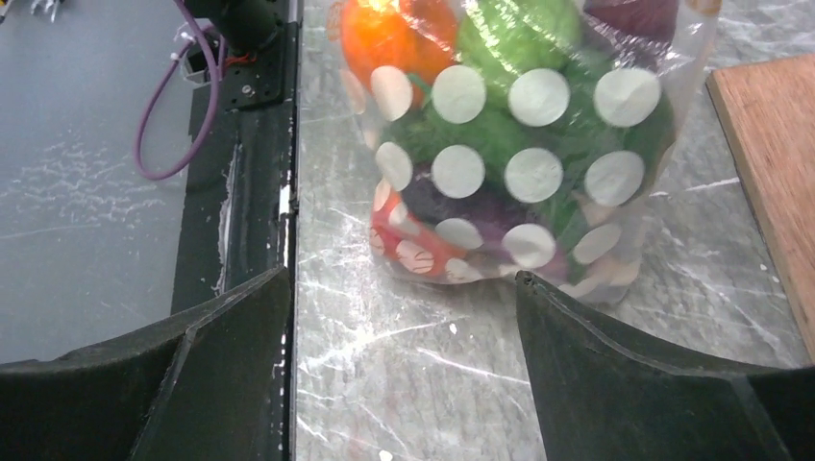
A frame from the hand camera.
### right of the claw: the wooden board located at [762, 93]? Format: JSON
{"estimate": true}

